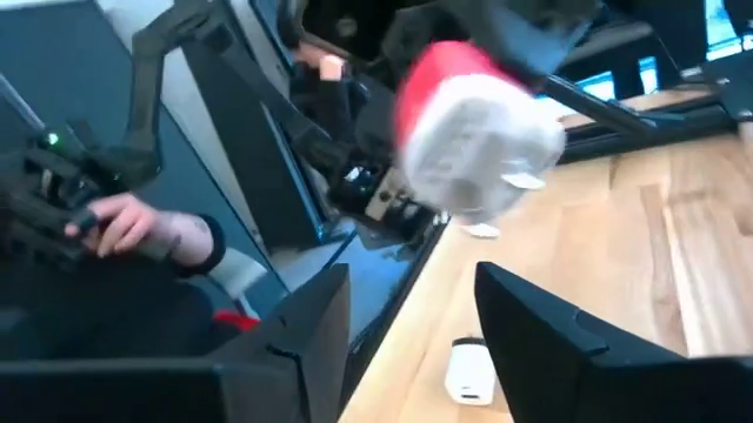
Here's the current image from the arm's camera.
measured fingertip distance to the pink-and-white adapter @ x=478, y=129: 0.048 m
